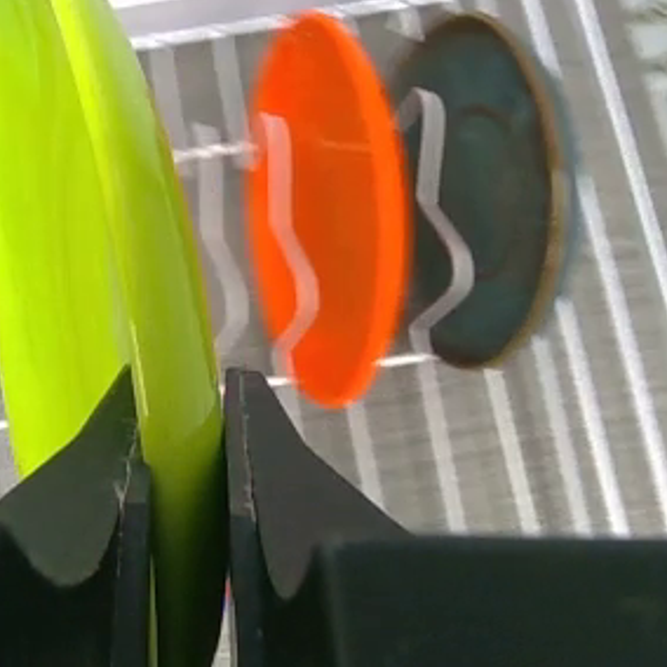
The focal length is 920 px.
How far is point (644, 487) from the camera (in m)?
0.398
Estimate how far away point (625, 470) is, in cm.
40.1
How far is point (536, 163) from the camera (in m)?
0.315
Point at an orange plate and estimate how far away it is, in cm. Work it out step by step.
Pixel: (318, 78)
Edges: (310, 12), (345, 403)
Size in the image = sqrt((345 - 310)^2 + (403 - 12)^2) = 393 px
Real size ≈ 14.2 cm
Distance = focal length * real size / size in the image = 920 * 14.2 / 393 = 33.2 cm
